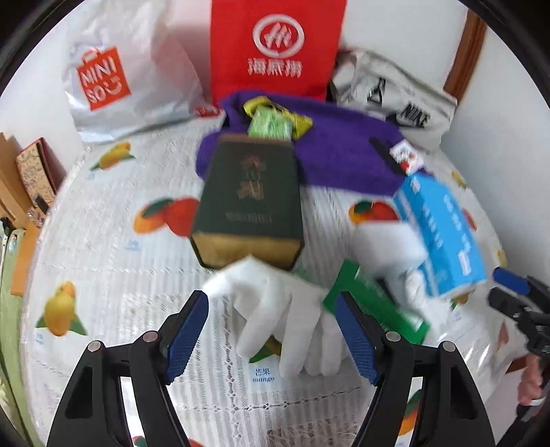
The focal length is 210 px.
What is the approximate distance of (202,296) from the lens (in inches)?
4.07

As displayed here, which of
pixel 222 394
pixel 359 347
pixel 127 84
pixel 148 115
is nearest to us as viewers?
pixel 359 347

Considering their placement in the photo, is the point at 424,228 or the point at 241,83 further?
the point at 241,83

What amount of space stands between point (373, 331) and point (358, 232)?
0.134m

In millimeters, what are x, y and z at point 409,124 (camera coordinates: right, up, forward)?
(303, 252, 340)

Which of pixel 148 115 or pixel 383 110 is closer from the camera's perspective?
pixel 148 115

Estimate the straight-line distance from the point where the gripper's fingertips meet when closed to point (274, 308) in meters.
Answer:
0.028

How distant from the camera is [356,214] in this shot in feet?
0.787

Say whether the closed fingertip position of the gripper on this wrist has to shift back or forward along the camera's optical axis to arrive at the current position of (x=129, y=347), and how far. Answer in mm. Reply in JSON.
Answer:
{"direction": "back", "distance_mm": 66}

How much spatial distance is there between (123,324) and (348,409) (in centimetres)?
21.0

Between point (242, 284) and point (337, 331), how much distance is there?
82mm

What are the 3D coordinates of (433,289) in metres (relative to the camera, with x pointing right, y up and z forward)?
(0.177, -0.055, 0.176)

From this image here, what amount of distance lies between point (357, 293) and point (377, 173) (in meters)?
0.160

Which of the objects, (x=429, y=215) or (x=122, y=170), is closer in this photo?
(x=429, y=215)

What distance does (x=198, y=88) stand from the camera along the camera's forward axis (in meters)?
0.294

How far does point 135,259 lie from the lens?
0.177m

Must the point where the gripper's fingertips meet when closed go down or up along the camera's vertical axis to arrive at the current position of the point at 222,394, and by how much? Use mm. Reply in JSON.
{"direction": "down", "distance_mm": 85}

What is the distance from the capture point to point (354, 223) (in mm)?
232

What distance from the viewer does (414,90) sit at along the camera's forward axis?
0.950 feet

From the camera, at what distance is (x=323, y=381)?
0.141 m

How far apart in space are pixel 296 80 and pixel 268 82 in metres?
0.053

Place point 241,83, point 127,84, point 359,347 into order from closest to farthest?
point 359,347
point 127,84
point 241,83

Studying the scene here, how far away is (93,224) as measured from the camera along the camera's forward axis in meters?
0.188

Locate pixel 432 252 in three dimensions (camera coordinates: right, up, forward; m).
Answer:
(0.178, -0.015, 0.184)

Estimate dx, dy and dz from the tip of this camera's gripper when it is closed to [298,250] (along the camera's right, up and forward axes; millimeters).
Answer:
(20, 26, 21)

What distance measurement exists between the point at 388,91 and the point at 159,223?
0.462m

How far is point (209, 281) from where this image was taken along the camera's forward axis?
16.5cm
